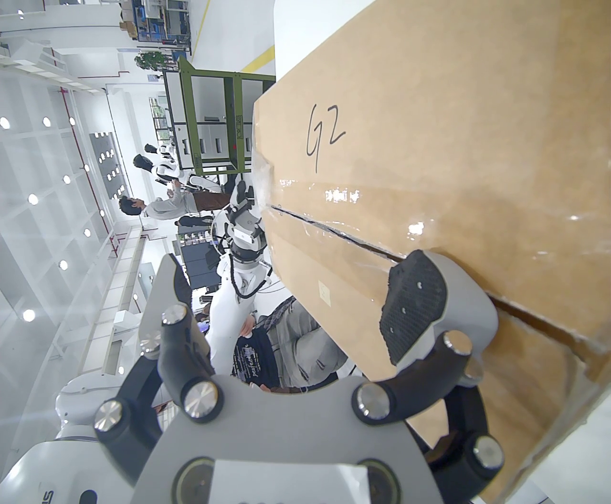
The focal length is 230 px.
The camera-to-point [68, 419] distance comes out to 40 centimetres.
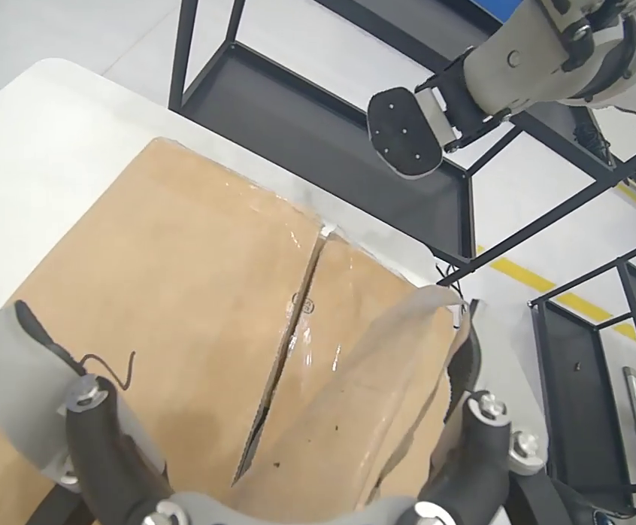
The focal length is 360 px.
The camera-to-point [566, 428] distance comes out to 130 centimetres.
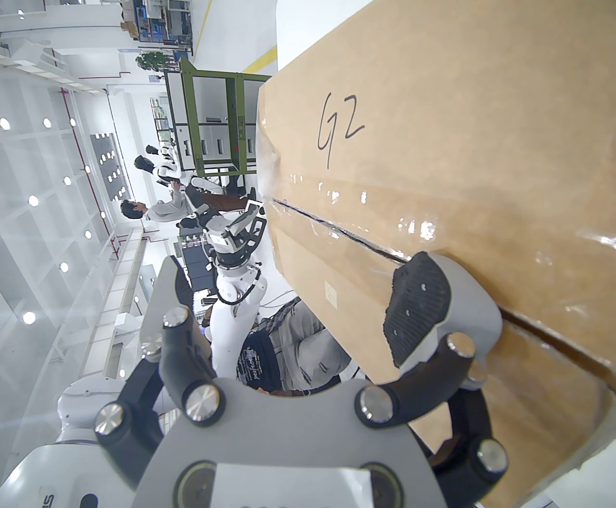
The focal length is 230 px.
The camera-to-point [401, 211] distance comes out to 11 centimetres.
